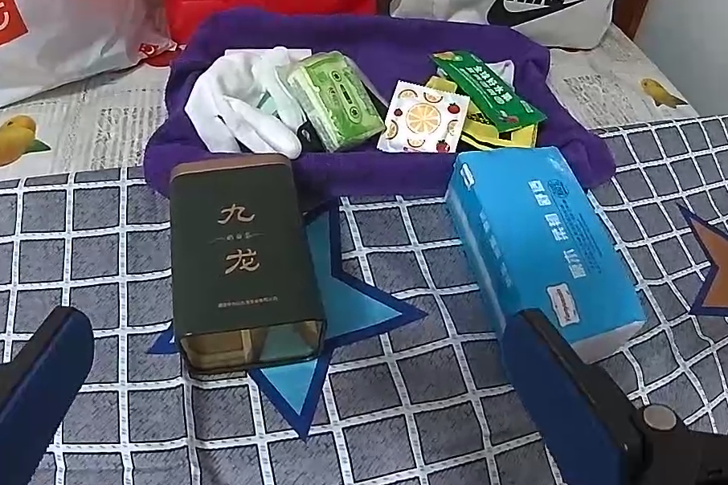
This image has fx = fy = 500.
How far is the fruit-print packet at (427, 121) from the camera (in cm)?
41.7
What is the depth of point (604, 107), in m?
0.478
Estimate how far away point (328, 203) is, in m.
0.370
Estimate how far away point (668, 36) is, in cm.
64.1
